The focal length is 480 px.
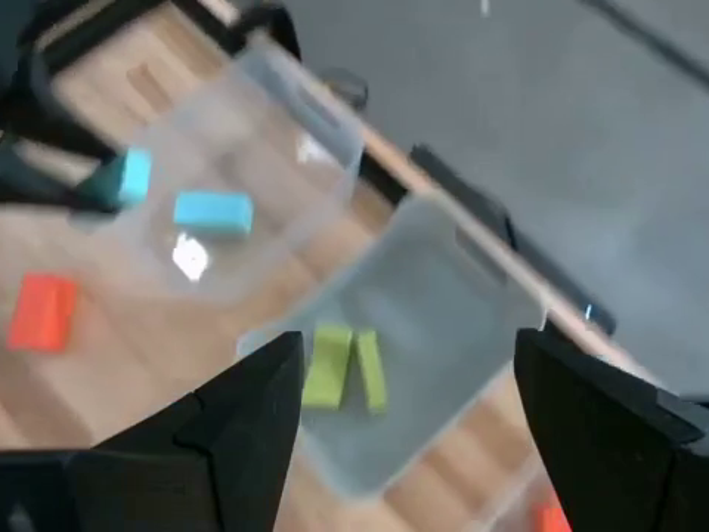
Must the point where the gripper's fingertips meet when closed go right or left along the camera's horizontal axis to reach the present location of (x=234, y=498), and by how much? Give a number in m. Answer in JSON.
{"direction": "left", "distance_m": 0.031}

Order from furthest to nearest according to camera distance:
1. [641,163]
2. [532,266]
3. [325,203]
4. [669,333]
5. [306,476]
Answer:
[641,163]
[669,333]
[532,266]
[325,203]
[306,476]

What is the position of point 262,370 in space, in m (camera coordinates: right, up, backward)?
(-0.016, -0.018, -0.084)

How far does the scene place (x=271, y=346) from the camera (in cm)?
9.7

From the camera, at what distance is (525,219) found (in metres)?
1.382

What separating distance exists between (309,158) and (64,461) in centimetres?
45.4

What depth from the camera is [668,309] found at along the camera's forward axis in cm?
128.0

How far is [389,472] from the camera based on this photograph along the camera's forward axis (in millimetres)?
371

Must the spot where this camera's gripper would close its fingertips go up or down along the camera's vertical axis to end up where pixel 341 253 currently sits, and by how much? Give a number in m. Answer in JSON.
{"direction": "up", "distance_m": 0.031}

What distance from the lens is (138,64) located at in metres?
0.512

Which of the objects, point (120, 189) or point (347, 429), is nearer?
point (120, 189)

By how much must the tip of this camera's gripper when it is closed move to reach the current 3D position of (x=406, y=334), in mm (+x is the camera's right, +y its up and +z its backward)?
(32, -41, -308)

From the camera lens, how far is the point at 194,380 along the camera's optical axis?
0.412m

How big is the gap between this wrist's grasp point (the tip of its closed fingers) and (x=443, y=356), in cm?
31.2

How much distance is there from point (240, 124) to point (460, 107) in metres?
1.177

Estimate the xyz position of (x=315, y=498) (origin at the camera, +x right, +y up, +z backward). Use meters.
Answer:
(-0.031, -0.186, -0.382)

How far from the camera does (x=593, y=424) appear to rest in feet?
0.241

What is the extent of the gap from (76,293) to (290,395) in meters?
0.417

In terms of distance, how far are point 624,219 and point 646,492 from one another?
1514 mm

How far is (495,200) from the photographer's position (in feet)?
4.614

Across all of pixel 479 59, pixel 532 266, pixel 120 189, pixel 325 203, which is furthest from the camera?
pixel 479 59

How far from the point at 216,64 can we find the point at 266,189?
16.1cm

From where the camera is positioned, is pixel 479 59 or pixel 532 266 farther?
pixel 479 59

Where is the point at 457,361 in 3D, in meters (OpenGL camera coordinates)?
(0.088, -0.082, -0.407)

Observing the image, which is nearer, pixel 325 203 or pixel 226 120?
pixel 325 203

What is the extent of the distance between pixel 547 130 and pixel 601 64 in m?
0.336

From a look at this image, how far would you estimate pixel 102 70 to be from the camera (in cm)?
51.1
